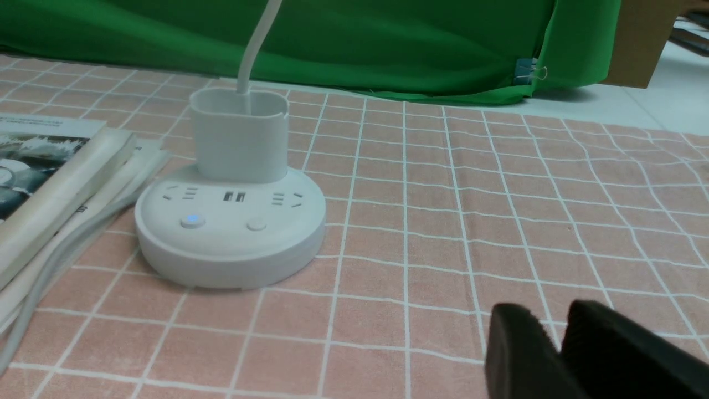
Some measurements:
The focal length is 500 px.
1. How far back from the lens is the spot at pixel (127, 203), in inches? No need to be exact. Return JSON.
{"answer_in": 15}
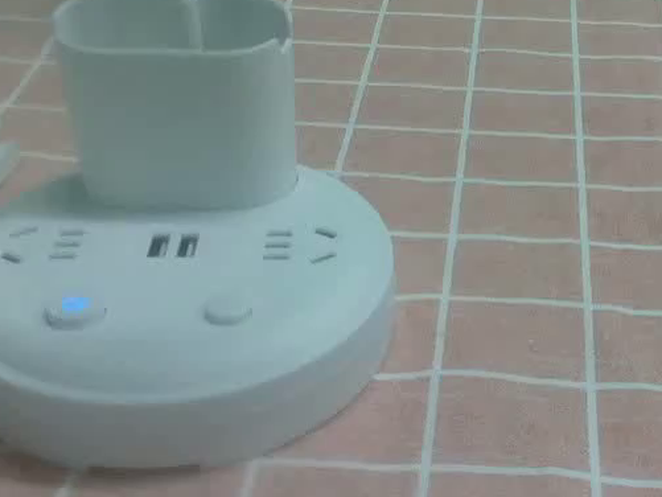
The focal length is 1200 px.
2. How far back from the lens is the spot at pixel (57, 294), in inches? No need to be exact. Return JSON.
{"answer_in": 14}
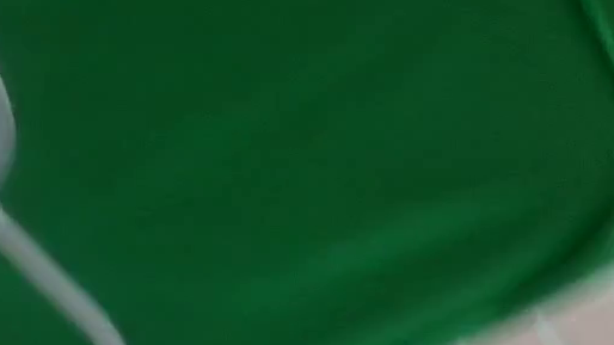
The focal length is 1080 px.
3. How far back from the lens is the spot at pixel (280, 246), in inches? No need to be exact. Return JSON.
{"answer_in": 27}
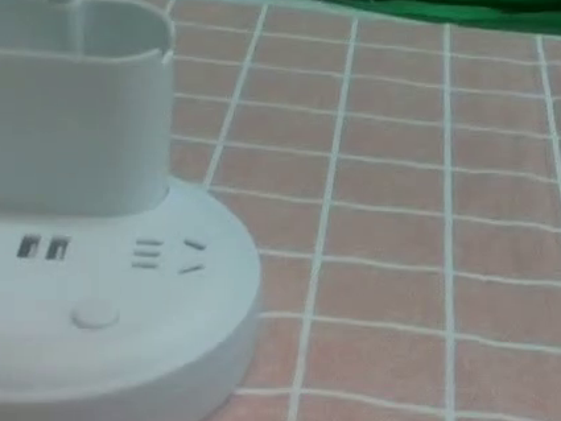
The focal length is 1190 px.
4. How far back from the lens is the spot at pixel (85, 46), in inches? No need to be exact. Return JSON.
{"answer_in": 15}
